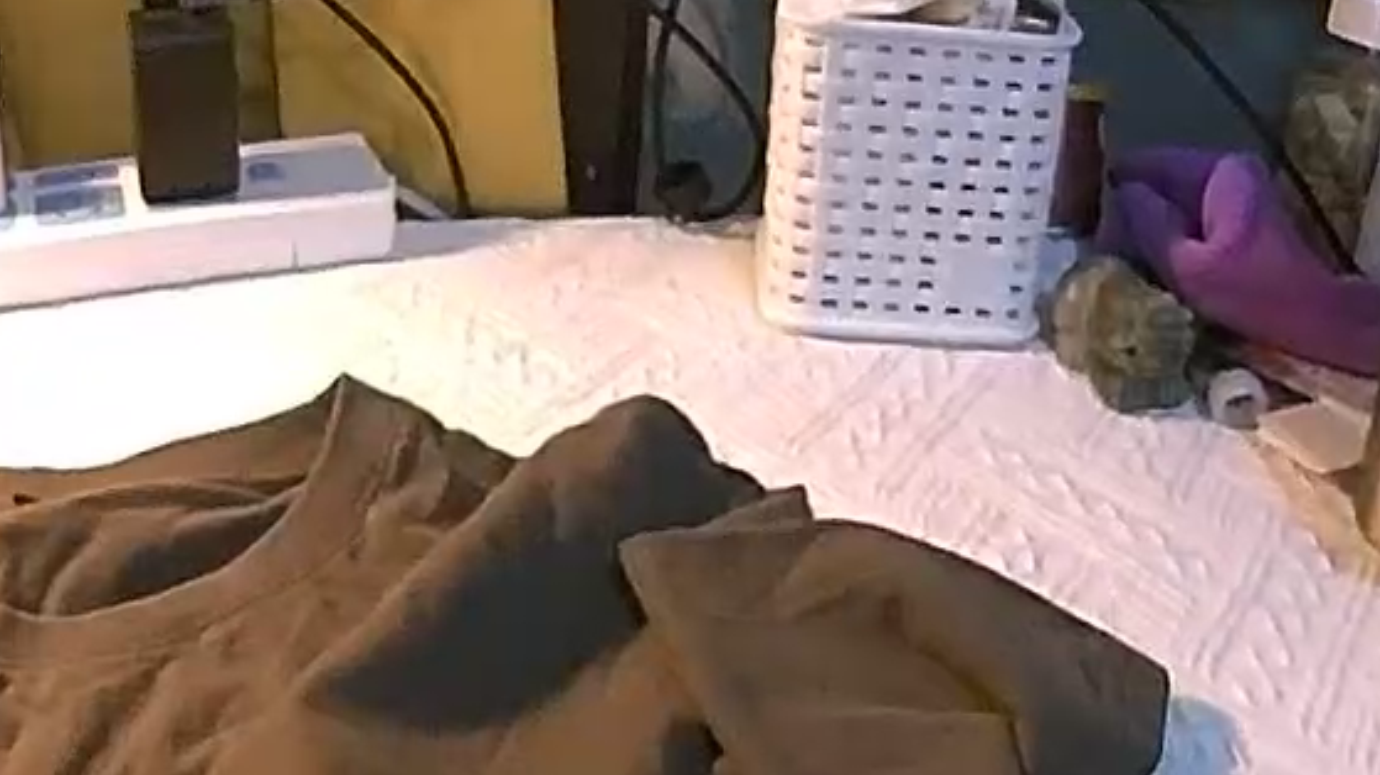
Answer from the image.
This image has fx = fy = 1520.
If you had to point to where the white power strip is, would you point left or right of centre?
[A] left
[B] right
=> [A] left
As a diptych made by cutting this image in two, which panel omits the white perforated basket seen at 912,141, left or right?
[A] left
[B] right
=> [A] left
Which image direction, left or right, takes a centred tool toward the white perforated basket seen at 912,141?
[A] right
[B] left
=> [A] right
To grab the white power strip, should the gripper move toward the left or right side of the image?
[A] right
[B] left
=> [B] left
